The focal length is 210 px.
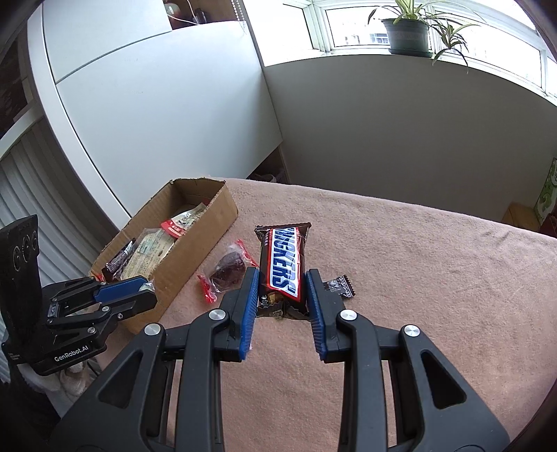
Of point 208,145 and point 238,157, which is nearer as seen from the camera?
point 208,145

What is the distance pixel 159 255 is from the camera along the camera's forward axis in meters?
0.268

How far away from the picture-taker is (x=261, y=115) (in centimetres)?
69.0

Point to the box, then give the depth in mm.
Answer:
[206, 229], 286 mm

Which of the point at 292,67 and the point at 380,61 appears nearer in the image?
the point at 380,61

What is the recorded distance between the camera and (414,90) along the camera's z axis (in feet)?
1.470

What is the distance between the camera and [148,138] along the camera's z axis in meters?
0.383

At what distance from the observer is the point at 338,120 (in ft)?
2.139

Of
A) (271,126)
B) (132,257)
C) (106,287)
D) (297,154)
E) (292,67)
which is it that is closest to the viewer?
(106,287)

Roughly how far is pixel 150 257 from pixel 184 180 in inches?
6.59

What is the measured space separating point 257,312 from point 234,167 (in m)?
0.588

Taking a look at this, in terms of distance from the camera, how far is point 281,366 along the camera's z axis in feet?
0.561

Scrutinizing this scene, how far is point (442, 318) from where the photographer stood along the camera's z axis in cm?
15.5

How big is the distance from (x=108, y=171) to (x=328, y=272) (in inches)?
17.04

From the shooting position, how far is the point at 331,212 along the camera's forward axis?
30.1 centimetres

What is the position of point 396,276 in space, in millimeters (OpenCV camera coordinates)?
(130, 63, 207)

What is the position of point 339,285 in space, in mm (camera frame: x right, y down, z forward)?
(65, 71, 217)

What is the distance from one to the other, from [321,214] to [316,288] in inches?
8.40
